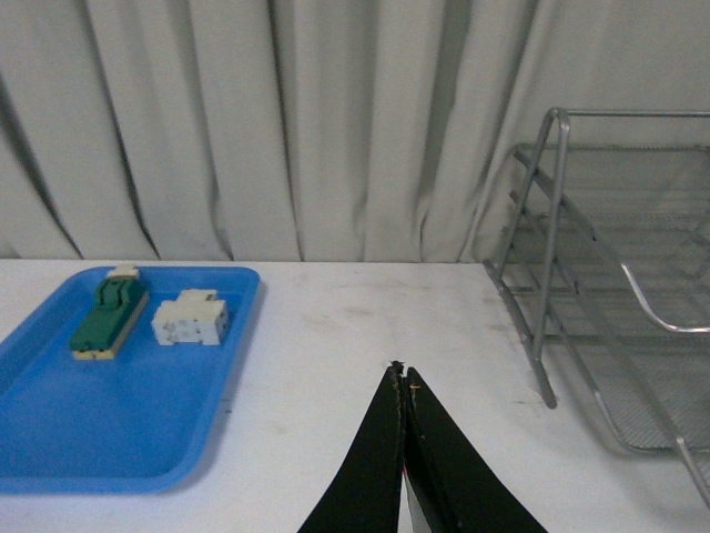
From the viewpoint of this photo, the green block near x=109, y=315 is 51.6 cm away.
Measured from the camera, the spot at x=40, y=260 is 67.9 cm away.
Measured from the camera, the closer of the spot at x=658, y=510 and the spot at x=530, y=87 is the spot at x=658, y=510.
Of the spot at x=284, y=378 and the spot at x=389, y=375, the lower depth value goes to the spot at x=389, y=375.
